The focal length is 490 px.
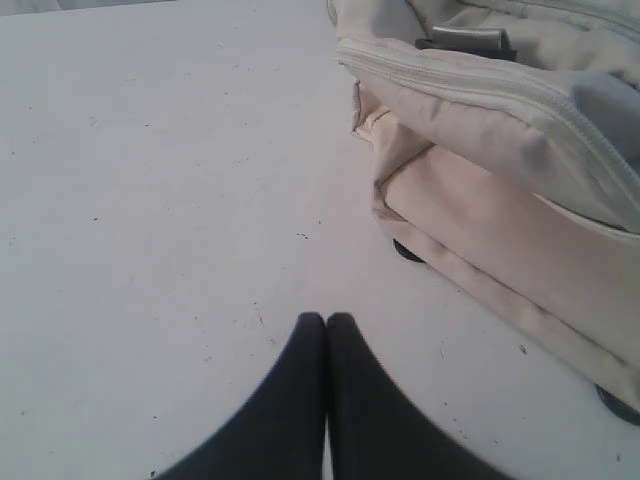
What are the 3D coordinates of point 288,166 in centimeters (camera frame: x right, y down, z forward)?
(-2.3, -3.9, 37.6)

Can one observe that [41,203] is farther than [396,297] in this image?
Yes

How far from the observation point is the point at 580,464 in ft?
0.68

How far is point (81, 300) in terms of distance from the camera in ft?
0.96

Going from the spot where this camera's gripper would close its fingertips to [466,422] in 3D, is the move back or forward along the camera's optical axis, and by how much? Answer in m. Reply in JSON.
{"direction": "forward", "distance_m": 0.105}

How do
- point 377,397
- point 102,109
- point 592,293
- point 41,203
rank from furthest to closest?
point 102,109 → point 41,203 → point 592,293 → point 377,397

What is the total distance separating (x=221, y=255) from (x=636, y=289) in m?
0.22

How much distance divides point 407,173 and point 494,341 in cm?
10.1

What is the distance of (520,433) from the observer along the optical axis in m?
0.22

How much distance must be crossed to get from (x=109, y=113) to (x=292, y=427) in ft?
1.47

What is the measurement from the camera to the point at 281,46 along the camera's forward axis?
534 mm

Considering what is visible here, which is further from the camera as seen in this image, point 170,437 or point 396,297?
point 396,297

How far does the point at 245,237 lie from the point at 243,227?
1.0 cm

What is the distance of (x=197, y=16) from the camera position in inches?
24.10

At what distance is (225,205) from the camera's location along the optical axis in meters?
0.35

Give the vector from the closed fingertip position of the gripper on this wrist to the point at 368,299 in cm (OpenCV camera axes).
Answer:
(2.7, 1.5, 15.9)

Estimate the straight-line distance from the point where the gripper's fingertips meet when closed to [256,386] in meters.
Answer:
0.14

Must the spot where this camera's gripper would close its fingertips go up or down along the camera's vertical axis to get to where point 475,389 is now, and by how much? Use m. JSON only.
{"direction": "down", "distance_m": 0.050}

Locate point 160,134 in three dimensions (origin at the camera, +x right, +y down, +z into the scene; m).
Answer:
(-0.136, -0.071, 0.424)

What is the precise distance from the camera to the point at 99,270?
1.020 feet

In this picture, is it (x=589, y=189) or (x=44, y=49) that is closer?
(x=589, y=189)

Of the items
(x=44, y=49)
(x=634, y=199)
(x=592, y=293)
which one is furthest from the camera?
(x=44, y=49)

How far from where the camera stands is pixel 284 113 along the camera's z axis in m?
0.43

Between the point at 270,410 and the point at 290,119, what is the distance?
369 mm

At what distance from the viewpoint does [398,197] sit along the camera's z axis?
0.935 feet

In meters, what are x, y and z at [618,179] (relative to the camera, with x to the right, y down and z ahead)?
(0.097, -0.012, 0.161)

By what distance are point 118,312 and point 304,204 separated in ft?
0.45
